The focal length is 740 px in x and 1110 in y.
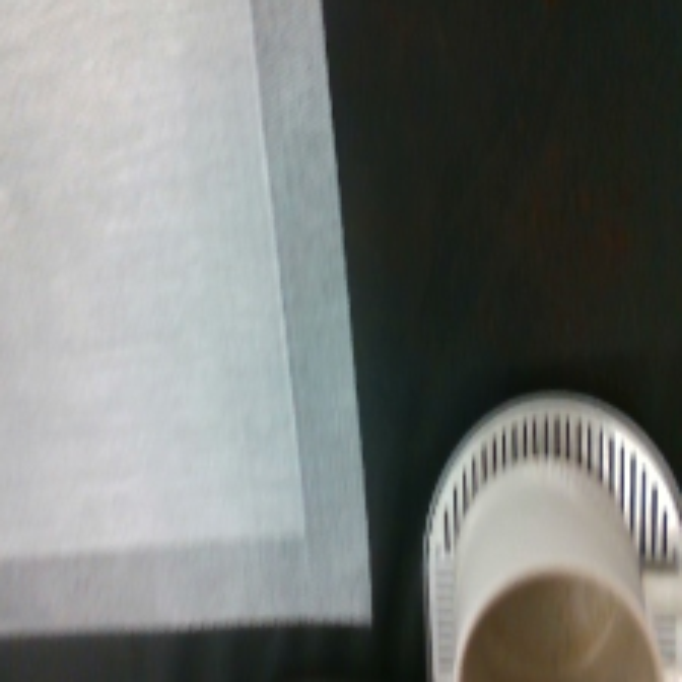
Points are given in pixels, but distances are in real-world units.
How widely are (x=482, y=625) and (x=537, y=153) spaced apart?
18.1 centimetres

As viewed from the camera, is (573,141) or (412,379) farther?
(412,379)

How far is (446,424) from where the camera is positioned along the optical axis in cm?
45.0

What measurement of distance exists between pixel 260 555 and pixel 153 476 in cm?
7.8

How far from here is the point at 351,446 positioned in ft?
1.525

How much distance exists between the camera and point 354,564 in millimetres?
478

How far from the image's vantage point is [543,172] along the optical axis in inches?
16.33

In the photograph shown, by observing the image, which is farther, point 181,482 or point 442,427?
point 181,482

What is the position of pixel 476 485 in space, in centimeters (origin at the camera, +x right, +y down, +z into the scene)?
(7.1, 5.5, 42.7)

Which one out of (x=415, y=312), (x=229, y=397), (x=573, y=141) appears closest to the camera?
(x=573, y=141)

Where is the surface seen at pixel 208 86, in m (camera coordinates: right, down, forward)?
(-0.084, -0.099, 0.439)

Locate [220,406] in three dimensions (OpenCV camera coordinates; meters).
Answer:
(-0.084, 0.027, 0.476)

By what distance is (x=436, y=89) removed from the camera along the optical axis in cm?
41.6

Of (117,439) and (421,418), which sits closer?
(421,418)

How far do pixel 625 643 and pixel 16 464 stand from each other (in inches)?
15.34

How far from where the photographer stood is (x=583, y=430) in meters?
0.413

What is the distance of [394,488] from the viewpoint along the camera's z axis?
0.464 metres

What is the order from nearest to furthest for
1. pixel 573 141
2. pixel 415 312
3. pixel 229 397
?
pixel 573 141 < pixel 415 312 < pixel 229 397

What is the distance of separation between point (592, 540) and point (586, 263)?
0.112 metres

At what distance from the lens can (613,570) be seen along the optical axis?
34.3 cm

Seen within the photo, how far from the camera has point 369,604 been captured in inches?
18.92

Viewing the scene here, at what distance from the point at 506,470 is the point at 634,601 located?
96 mm

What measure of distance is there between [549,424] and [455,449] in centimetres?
6.1
